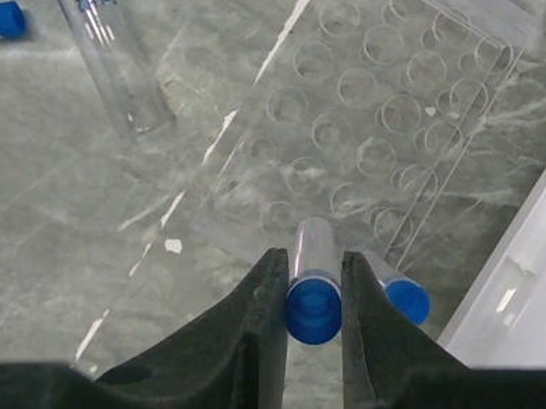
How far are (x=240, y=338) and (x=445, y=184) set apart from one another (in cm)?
18.6

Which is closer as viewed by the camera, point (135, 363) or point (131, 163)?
point (135, 363)

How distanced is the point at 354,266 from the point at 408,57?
15.2cm

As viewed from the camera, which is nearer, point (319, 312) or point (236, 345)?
point (236, 345)

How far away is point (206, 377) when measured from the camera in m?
0.073

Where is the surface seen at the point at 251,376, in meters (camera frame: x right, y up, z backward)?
(-0.003, -0.023, -0.081)

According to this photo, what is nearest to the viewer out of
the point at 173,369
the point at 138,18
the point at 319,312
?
the point at 173,369

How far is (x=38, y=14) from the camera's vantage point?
0.249 m

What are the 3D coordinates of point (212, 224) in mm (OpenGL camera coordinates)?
(-24, -8, -256)

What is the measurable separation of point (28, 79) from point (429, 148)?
166 millimetres

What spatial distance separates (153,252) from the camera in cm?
25.7

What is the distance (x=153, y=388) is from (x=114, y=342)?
0.654ft

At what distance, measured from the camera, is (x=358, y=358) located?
0.269ft

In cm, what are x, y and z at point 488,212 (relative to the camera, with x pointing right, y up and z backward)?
(9.5, -0.3, -25.7)

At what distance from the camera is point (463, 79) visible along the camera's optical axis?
0.825 feet

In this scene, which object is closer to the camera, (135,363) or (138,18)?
(135,363)

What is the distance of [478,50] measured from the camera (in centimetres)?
25.1

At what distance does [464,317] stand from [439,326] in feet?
0.170

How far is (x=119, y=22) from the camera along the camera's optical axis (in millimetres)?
236

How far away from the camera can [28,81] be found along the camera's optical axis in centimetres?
25.1

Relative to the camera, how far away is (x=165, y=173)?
254mm

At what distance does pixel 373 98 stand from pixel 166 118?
0.086 meters

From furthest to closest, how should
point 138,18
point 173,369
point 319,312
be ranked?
point 138,18, point 319,312, point 173,369
